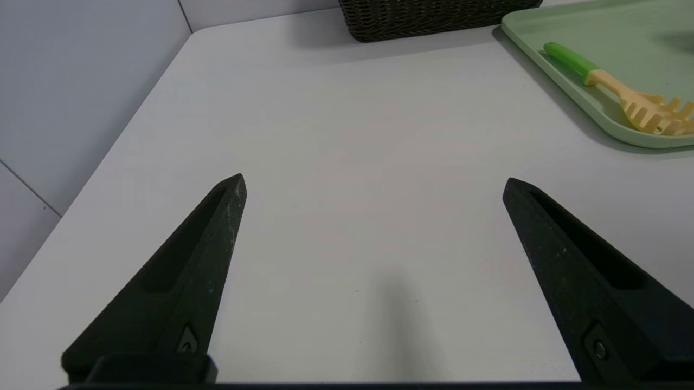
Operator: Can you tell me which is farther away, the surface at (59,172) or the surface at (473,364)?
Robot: surface at (59,172)
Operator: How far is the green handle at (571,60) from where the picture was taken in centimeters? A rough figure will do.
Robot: 32
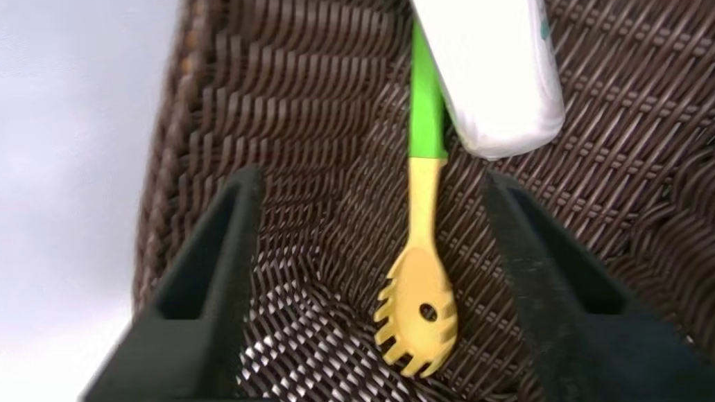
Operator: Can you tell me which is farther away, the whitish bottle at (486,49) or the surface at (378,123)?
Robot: surface at (378,123)
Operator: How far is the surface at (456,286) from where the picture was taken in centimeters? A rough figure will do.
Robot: 22
